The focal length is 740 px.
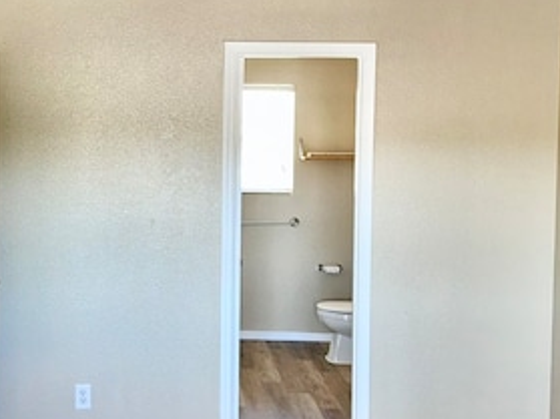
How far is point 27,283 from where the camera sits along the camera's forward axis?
3.35 m

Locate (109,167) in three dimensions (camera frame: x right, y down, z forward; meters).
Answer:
(-0.80, -0.20, 3.38)

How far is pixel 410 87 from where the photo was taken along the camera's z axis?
11.6 feet

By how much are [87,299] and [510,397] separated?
2.03 m

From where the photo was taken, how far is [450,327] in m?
3.65

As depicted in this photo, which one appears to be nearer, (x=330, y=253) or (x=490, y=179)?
(x=490, y=179)

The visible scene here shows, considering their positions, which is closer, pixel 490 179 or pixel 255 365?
pixel 490 179

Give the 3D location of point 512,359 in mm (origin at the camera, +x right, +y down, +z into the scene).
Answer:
(1049, 692, 3696)

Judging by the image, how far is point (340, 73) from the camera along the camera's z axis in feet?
18.7

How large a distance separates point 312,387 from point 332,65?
7.83 feet

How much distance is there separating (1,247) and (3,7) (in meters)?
1.13

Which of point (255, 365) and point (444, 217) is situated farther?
point (255, 365)

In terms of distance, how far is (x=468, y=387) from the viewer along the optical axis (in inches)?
145

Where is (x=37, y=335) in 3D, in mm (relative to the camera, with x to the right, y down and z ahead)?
(-1147, 600, 3373)

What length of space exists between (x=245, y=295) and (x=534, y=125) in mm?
2741

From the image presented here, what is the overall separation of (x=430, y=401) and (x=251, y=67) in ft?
9.51

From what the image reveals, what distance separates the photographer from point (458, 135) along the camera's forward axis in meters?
3.56

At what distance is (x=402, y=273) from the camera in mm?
3601

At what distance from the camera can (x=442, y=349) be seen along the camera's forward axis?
12.0 ft

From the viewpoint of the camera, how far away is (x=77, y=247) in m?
3.38

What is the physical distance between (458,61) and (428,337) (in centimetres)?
129
